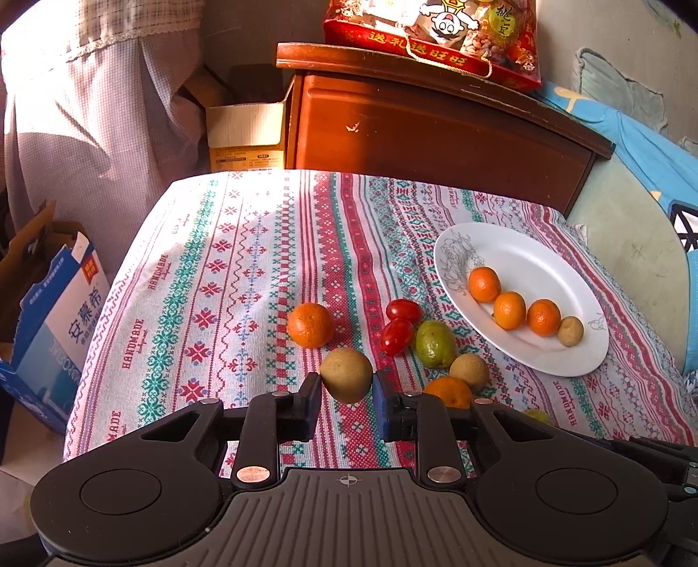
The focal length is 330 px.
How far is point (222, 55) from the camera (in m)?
0.542
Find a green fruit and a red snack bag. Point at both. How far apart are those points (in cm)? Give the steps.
Green fruit: at (434, 345), depth ≈ 20.6 cm
Red snack bag: at (431, 35), depth ≈ 39.5 cm
Gap across the image ≈ 47.9 cm
Depth gap = 39.5 - 20.6 = 18.9 cm
Straight-line distance = sqrt(gap across the image^2 + depth gap^2) = sqrt(47.9^2 + 18.9^2) = 51.5 cm
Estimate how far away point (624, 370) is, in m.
0.237
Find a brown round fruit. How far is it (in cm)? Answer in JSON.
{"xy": [346, 374], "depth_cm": 13.7}
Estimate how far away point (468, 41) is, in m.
0.393
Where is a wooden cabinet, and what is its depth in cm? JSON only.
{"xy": [436, 131], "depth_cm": 35.0}
